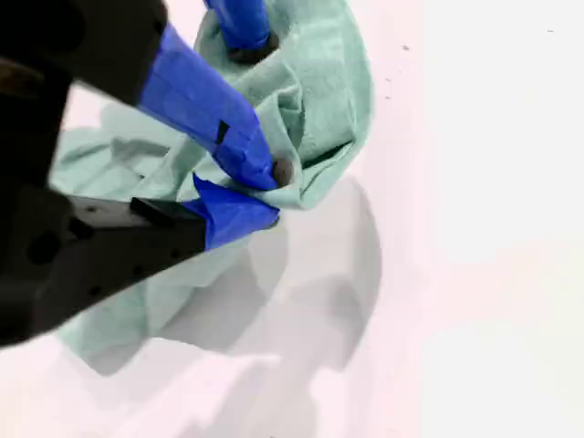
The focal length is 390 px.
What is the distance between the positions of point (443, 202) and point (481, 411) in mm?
100

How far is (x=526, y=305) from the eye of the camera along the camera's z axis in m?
0.17

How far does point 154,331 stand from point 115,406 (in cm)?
4.1

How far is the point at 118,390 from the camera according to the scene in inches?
8.09

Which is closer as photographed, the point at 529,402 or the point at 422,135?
the point at 529,402

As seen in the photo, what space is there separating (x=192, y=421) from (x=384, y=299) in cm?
10.9

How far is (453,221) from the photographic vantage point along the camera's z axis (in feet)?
0.63

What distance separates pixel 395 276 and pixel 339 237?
1.43 inches

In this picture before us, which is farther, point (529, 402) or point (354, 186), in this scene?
point (354, 186)

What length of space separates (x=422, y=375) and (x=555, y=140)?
0.455ft

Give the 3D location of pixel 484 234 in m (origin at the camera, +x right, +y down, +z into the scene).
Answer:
(0.081, 0.012, 0.186)

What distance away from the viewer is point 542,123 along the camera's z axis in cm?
20.3

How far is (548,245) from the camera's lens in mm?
176

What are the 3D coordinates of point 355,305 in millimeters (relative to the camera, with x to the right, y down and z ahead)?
(21, 50, 188)

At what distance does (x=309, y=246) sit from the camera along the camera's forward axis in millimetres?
209

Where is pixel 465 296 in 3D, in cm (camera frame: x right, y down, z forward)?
(6.8, 4.2, 17.6)

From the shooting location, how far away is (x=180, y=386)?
7.75 inches

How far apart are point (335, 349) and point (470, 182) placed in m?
0.11

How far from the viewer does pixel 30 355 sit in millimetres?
229

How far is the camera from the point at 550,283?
170mm
